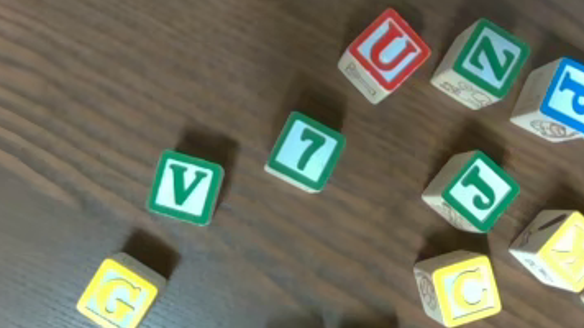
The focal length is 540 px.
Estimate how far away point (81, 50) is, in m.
0.28
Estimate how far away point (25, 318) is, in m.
0.29
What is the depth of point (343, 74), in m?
0.28
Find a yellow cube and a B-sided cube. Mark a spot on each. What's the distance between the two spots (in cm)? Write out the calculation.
Yellow cube: pixel (123, 287), depth ≈ 25.7 cm
B-sided cube: pixel (471, 192), depth ≈ 26.0 cm
Gap in the image plane ≈ 17.5 cm
Depth gap = 26.0 - 25.7 = 0.3 cm
Straight-line distance = sqrt(gap in the image plane^2 + depth gap^2) = sqrt(17.5^2 + 0.3^2) = 17.5 cm
